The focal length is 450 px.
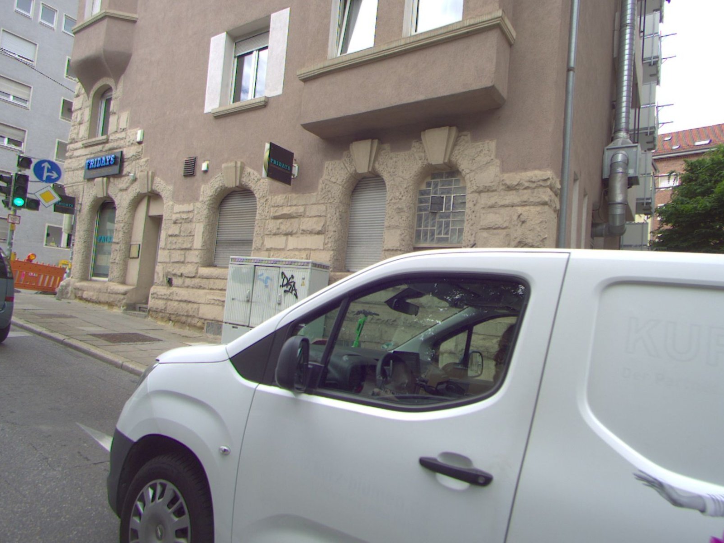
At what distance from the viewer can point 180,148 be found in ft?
36.9

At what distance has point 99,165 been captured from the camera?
43.3 feet

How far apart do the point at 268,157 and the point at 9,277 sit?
4.31 m

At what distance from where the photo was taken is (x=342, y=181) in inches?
321

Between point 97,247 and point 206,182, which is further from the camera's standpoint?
point 97,247

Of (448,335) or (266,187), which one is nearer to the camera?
(448,335)

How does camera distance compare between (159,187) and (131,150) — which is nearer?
(159,187)

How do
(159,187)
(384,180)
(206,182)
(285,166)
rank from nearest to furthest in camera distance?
1. (384,180)
2. (285,166)
3. (206,182)
4. (159,187)

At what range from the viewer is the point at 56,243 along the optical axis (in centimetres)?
3200

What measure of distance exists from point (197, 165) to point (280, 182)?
317cm

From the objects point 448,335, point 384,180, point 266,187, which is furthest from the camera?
point 266,187

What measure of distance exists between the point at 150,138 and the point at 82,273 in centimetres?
452

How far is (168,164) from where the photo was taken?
11464 mm

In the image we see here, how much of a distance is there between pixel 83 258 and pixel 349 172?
381 inches

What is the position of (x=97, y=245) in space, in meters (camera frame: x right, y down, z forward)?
(-7.77, -0.71, 13.79)

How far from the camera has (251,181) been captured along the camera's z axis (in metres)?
9.63

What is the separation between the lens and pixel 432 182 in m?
7.20

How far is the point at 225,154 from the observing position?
33.5ft

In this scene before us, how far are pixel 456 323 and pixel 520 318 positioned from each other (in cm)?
145

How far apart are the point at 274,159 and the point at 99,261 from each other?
26.8ft

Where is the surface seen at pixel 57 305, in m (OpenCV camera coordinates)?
(-7.95, 0.86, 12.27)

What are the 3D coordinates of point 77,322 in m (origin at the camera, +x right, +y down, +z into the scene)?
(-5.98, 1.04, 9.84)

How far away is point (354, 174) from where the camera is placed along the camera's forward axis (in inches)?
317
